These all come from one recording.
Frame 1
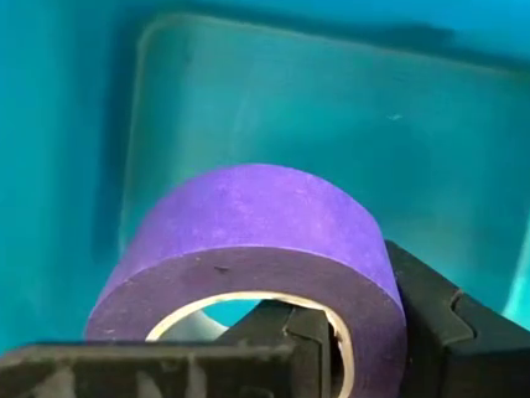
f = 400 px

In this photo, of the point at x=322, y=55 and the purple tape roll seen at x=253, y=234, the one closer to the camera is the purple tape roll seen at x=253, y=234.
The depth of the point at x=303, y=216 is 0.071 meters.
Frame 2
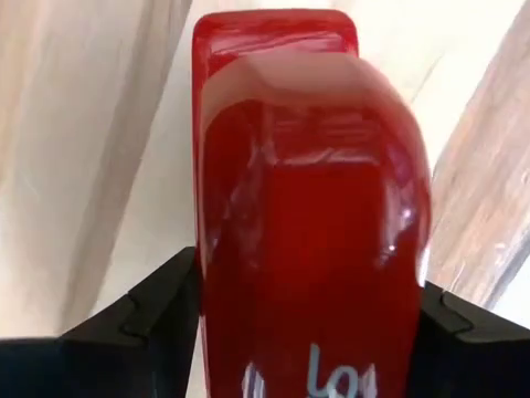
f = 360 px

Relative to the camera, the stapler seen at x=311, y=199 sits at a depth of 0.055 meters.
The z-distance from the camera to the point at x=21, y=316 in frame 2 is 0.139 meters.
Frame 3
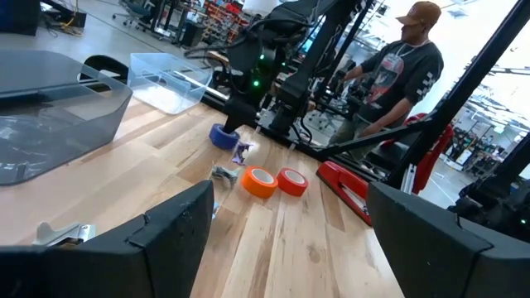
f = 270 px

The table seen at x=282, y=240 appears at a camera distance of 0.387 meters.
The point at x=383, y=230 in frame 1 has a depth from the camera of 0.163 meters.
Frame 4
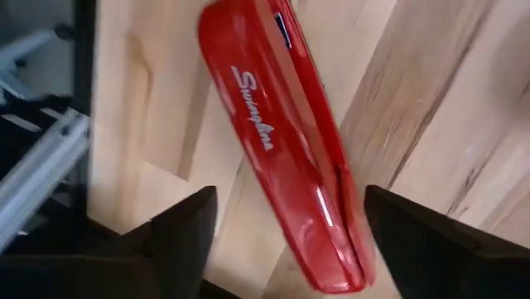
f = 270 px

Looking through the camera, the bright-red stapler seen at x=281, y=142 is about 0.108 meters away.
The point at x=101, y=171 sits 0.242 meters from the camera.
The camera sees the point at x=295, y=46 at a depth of 0.137 meters.
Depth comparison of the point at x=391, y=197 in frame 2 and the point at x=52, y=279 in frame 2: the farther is the point at x=52, y=279 in frame 2.
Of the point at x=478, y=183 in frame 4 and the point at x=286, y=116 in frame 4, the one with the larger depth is the point at x=478, y=183 in frame 4.
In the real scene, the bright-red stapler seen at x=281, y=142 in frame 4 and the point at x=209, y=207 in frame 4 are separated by 0.037 meters, point to point.
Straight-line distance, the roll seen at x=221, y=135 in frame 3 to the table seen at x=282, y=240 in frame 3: 0.260 meters.
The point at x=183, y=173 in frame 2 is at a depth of 0.123 meters.
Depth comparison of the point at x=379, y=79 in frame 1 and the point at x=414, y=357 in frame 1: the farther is the point at x=379, y=79 in frame 1.
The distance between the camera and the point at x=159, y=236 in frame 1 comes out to 0.074 meters.
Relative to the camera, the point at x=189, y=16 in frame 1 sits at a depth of 0.159 meters.
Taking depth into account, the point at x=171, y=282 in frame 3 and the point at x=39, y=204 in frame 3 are 0.281 meters apart.
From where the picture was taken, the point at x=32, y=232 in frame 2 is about 0.129 meters away.
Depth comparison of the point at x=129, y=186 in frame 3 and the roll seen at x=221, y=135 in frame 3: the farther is the roll seen at x=221, y=135 in frame 3.
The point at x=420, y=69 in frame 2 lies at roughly 0.115 meters from the camera.
